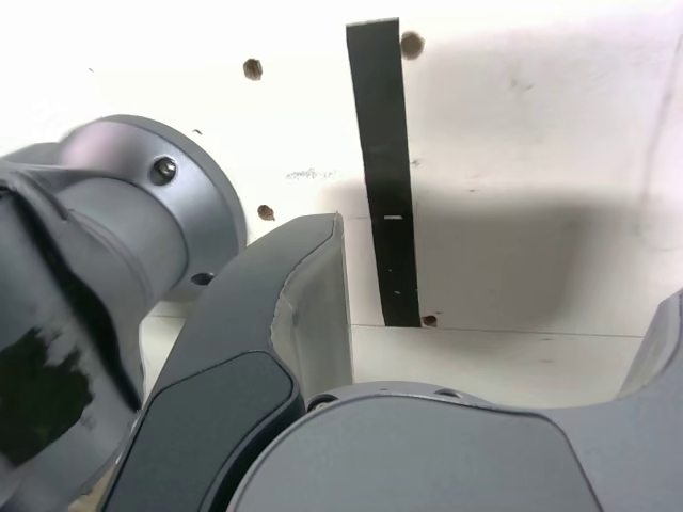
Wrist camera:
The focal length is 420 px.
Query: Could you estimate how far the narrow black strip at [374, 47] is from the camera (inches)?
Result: Depth: 6.1 in.
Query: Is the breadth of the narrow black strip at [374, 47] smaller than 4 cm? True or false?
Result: true
